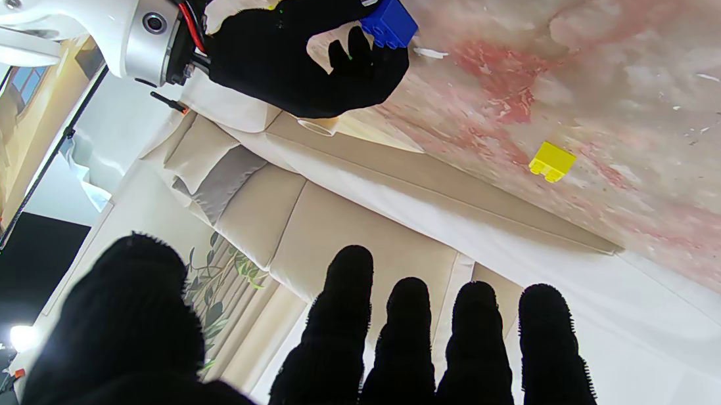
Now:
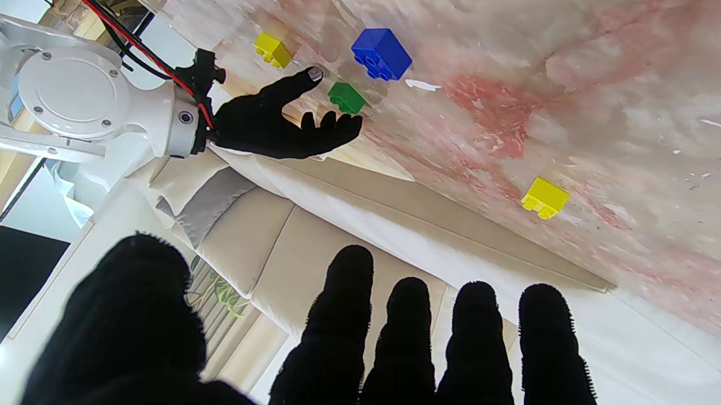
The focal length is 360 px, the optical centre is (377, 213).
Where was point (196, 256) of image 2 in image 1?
[214, 233]
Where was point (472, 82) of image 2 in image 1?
[478, 47]
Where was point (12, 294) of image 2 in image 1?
[38, 277]
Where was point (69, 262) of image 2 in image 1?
[91, 245]
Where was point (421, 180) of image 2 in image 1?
[430, 151]
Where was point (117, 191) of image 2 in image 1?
[133, 174]
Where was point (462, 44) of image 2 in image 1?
[468, 9]
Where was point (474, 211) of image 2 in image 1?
[483, 179]
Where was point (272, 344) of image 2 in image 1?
[291, 312]
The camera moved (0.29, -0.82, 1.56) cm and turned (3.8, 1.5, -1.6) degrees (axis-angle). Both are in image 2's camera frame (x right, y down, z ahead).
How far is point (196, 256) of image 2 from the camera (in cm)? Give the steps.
Match in image 1: (214, 233)
Lens distortion: small
Without the rotation = (214, 233) rotated by (-3.8, -1.5, 1.6) degrees = (201, 253)
Shift in x = 201 - 196 = 5 px, too small to triangulate
Depth: about 83.6 cm
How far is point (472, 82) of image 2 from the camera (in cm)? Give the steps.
Match in image 1: (478, 47)
Lens distortion: small
Without the rotation = (478, 47) rotated by (-3.8, -1.5, 1.6) degrees = (469, 79)
Shift in x = 469 - 472 = -3 px, too small to triangulate
Depth: about 24.8 cm
